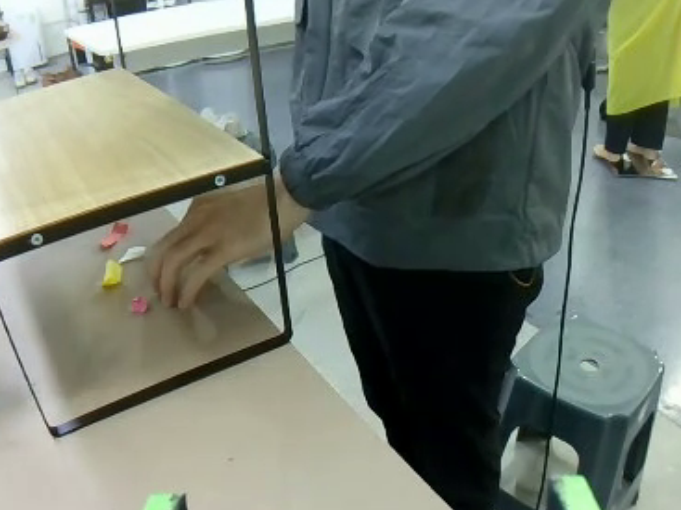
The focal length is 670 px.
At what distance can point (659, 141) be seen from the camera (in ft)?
9.427

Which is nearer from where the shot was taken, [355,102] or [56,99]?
[355,102]

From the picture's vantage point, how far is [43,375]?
521 millimetres

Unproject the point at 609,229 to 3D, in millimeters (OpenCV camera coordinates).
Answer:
(1015, -111, 2394)

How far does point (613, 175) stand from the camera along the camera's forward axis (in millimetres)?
2826

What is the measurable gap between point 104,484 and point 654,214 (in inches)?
98.97

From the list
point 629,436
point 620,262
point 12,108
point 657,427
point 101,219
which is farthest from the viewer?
point 620,262

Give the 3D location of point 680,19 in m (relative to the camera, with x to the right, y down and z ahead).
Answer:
(1.404, -1.008, 2.431)

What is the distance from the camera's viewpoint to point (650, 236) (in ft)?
7.650

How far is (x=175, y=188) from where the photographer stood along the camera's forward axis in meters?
0.437

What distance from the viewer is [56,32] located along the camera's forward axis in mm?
5329

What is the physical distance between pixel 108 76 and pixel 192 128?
0.265 meters

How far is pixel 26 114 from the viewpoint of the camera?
628 millimetres

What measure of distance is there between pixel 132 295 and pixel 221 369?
0.156 m

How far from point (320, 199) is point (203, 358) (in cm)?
16.0

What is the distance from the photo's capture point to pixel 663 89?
8.702 ft

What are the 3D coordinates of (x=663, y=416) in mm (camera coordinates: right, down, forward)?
(827, 399, 1537)

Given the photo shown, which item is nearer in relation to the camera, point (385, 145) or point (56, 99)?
point (385, 145)

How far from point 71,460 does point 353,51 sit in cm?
43.0

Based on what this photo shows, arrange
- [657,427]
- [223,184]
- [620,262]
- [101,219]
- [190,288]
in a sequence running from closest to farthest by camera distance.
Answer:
[101,219] → [223,184] → [190,288] → [657,427] → [620,262]

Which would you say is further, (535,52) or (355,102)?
(355,102)

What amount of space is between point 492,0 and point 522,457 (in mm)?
1041

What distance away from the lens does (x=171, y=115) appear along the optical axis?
0.563 m
